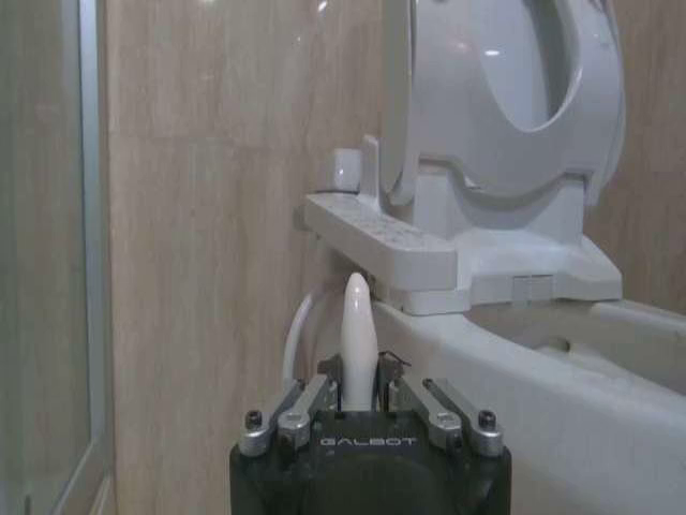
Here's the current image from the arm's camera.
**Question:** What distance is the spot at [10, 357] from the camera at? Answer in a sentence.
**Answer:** It's about 513 mm away.

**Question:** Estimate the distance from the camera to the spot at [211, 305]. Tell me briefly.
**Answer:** Somewhere near 713 mm.

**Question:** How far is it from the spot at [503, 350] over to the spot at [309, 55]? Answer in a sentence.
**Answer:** I'd say 626 mm.

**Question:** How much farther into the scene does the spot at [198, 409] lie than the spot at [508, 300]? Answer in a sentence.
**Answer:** Depth difference is 246 mm.

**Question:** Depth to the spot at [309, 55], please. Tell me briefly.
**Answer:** 748 mm or so.

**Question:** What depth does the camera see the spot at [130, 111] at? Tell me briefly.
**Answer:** 640 mm from the camera.

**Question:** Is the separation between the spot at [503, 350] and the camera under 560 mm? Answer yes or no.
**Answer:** Yes.

